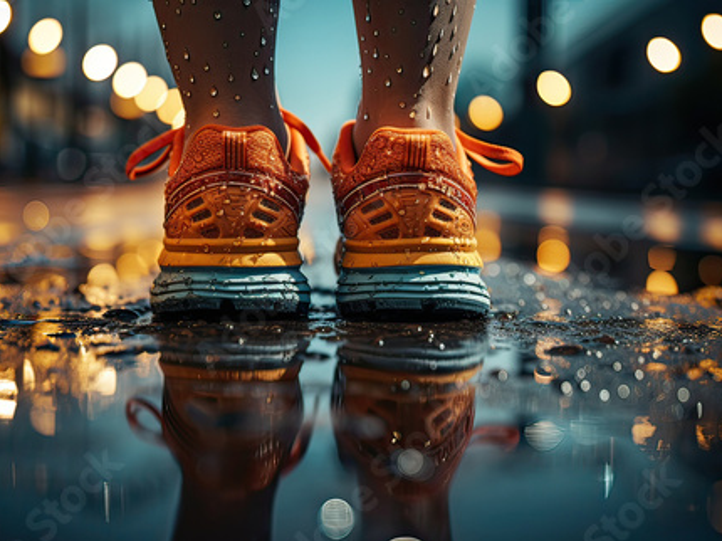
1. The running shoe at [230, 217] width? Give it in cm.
10 centimetres
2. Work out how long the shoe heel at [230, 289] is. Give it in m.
0.08 metres
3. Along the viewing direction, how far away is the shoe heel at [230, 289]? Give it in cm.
65 centimetres
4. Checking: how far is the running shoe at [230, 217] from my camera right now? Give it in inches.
26 inches
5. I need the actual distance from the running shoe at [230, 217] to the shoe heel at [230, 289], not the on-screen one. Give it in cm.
4 centimetres
